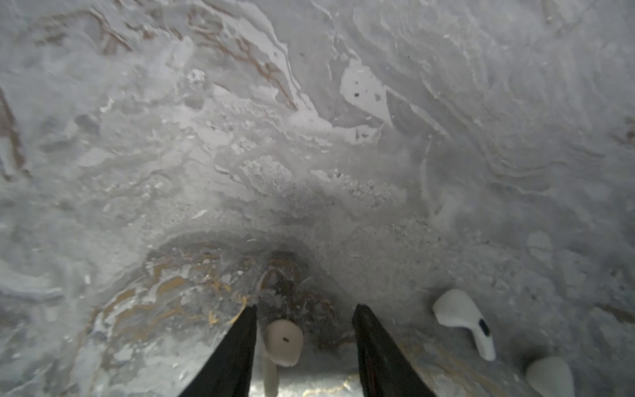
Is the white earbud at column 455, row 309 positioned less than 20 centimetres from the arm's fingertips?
yes
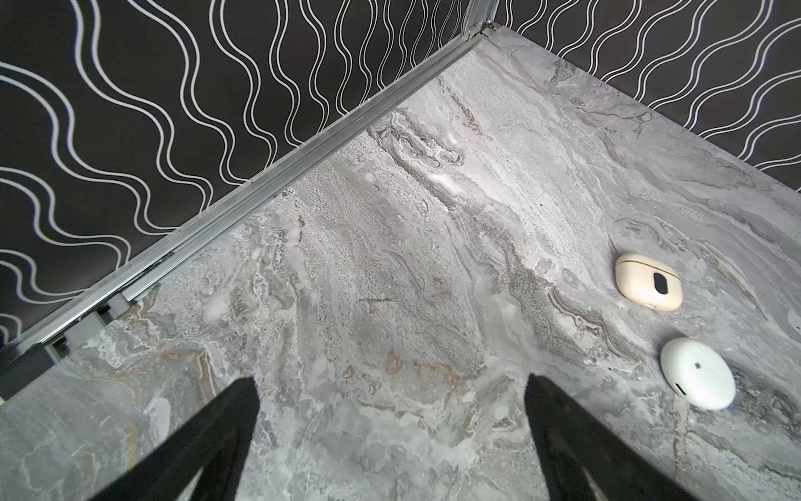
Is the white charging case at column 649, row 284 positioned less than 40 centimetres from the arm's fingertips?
yes
